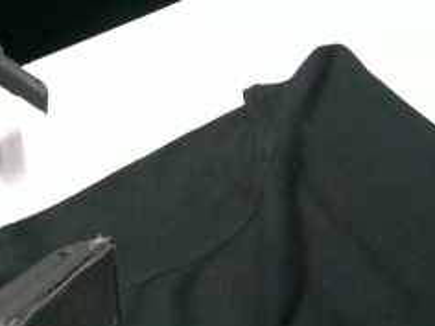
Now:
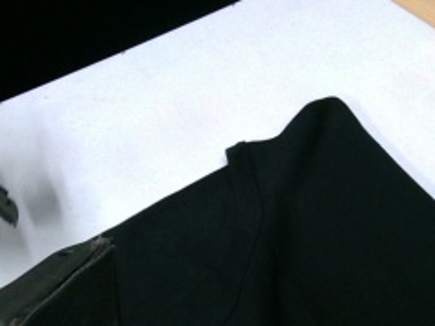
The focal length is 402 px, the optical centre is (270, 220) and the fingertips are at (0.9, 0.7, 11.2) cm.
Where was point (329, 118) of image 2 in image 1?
[335, 61]
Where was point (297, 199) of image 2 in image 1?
[309, 128]
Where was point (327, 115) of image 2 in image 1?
[333, 58]
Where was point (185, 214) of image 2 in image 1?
[207, 144]
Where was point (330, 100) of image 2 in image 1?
[336, 46]
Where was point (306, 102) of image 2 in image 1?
[315, 47]
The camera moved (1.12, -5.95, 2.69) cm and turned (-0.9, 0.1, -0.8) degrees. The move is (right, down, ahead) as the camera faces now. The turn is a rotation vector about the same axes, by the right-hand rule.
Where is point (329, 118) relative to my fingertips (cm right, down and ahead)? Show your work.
Match in image 1: (335, 61)
Lens distortion: small
Corrected for the turn = (335, 61) rotated by (0.9, -0.1, 0.8) degrees = (337, 55)
Shift in y = 55 − 118 = -63 px
Pixels from centre = 55 − 220 = -165 px
Depth = (focal length × move down − pixels from centre × move ahead) / shift = (402 × (-5.95) − (-165) × 2.69) / (-63) = (-2391.9 − (-443.85)) / (-63) = -1948.05 / (-63) = 30.9 cm
Right of the camera = (x − centre x) × depth / focal length = (329 − 270) × 30.9 / 402 = 4.5 cm
Down from the camera = (y − centre y) × depth / focal length = (118 − 220) × 30.9 / 402 = -7.8 cm
From the fingertips = (right, down, depth) − fingertips = (4.5, -7.8, 30.9) − (0.9, 0.7, 11.2) = (3.6, -8.5, 19.7) cm
Between the fingers? no
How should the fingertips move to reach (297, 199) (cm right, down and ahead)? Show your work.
Match in image 1: (309, 128)
Lens distortion: small
Corrected for the turn = (309, 128) rotated by (0.9, -0.1, 0.8) degrees = (310, 122)
Shift in y = 122 − 199 = -77 px
Pixels from centre = 122 − 220 = -98 px
Depth = (focal length × move down − pixels from centre × move ahead) / shift = (402 × (-5.95) − (-98) × 2.69) / (-77) = (-2391.9 − (-263.62)) / (-77) = -2128.28 / (-77) = 27.6 cm
Right of the camera = (x − centre x) × depth / focal length = (297 − 270) × 27.6 / 402 = 1.9 cm
Down from the camera = (y − centre y) × depth / focal length = (199 − 220) × 27.6 / 402 = -1.4 cm
From the fingertips = (right, down, depth) − fingertips = (1.9, -1.4, 27.6) − (0.9, 0.7, 11.2) = (1.0, -2.1, 16.4) cm
Between the fingers? no
